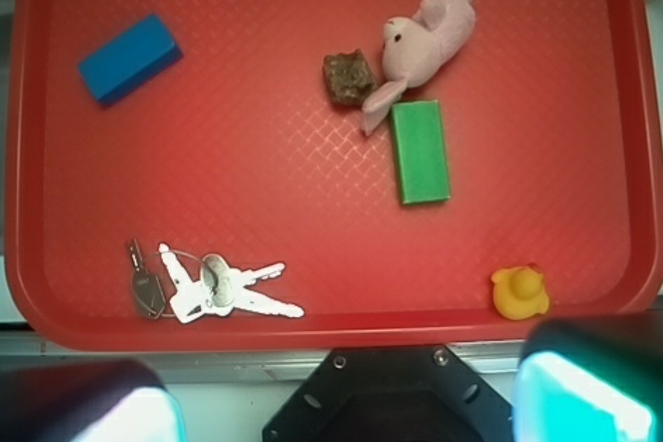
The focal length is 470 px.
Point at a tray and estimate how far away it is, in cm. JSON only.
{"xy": [250, 190], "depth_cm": 29.0}
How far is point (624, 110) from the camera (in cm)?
29.4
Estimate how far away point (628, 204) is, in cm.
29.2
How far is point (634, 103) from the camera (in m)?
0.29
